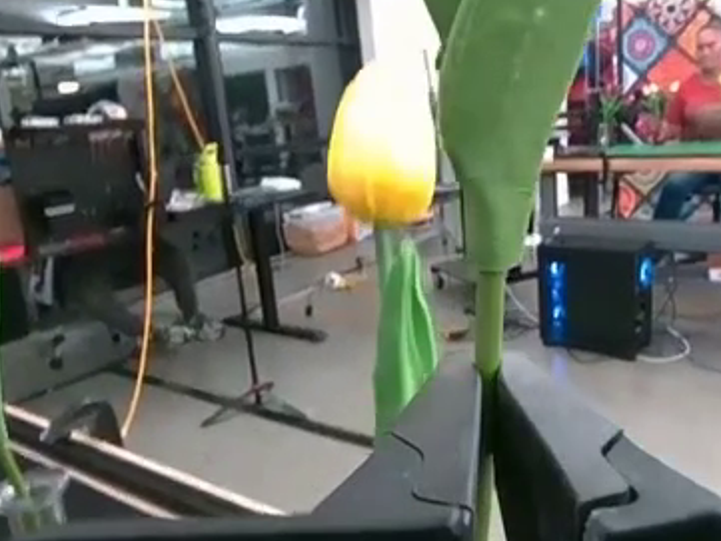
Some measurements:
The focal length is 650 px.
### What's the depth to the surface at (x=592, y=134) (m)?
That's 3.13 m.

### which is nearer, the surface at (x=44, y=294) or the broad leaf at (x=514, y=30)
The broad leaf at (x=514, y=30), it seems.

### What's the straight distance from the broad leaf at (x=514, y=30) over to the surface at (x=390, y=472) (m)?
About 0.06 m, straight-line.

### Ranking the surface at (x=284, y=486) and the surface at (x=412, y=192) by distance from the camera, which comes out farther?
That's the surface at (x=284, y=486).

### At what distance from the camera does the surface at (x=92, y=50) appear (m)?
About 4.14 m.

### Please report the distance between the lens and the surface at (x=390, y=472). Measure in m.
Its depth is about 0.07 m.

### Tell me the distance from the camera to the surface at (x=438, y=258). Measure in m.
The camera is 4.71 m from the surface at (x=438, y=258).

